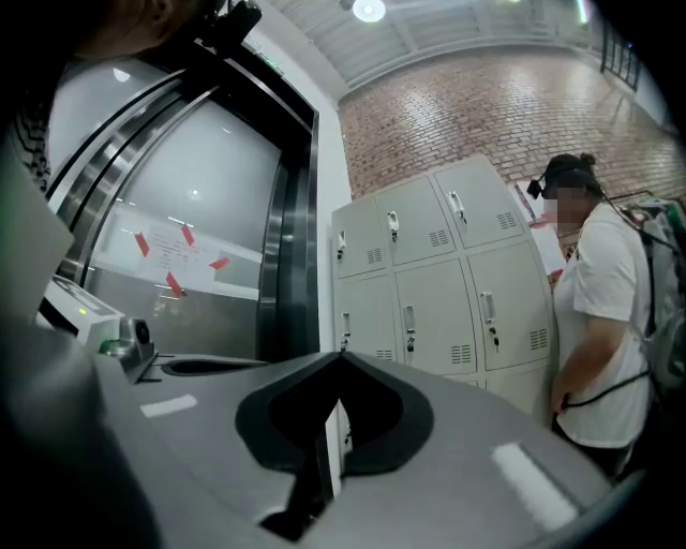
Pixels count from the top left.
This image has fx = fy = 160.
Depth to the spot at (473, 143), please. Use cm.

97

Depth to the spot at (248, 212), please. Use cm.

74

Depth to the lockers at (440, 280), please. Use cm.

56

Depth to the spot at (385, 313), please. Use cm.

64

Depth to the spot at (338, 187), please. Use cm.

127

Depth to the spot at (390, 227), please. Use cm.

73

